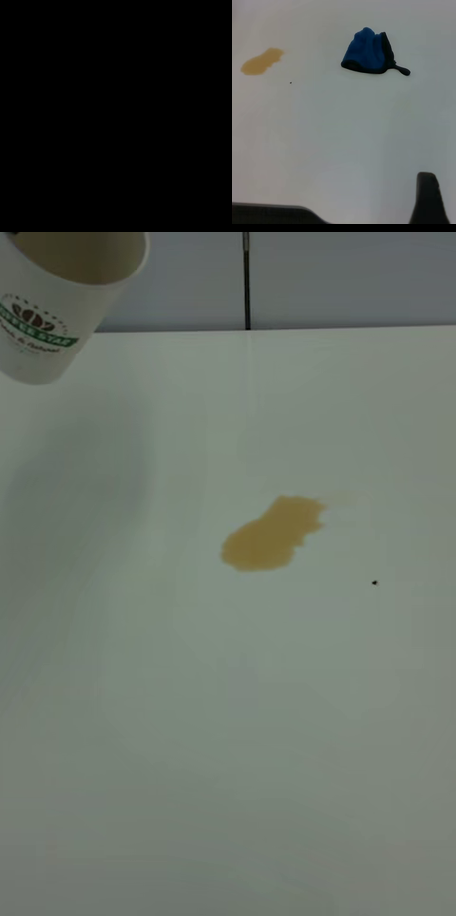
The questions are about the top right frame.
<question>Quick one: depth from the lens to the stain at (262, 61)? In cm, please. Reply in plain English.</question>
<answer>The stain at (262, 61) sits about 61.7 cm away.</answer>
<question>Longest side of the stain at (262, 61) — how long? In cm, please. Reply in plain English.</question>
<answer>It comes to about 9.7 cm.</answer>
